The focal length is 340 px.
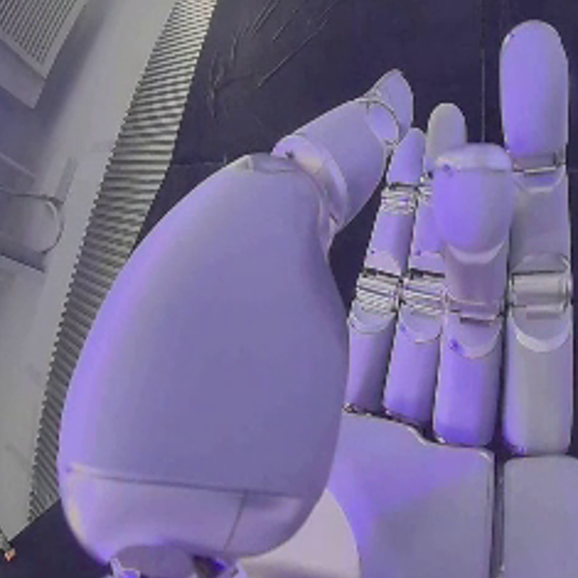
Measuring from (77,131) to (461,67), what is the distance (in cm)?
216.9

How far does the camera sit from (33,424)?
4.733 feet

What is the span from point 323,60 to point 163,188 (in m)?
0.730

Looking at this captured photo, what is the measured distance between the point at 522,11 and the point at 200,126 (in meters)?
1.109

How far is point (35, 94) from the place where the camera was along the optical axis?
5.888 ft

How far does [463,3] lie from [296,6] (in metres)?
0.617

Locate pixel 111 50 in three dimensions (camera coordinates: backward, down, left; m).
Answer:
(-2.055, -1.352, 1.357)

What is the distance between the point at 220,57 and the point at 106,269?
3.098 ft

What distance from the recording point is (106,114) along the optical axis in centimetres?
180.8

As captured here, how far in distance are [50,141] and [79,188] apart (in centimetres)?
39.6

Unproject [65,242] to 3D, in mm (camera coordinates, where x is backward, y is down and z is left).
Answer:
(-1870, -183, 1408)

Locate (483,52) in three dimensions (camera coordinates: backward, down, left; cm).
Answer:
(-63.6, -44.3, -46.7)

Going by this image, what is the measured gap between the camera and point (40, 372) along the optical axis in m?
1.611

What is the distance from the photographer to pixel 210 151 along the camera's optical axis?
1147 mm

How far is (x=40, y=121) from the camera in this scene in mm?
1841

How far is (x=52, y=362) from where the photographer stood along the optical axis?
5.275ft

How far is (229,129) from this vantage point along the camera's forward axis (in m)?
1.108

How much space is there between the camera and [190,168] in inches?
46.34
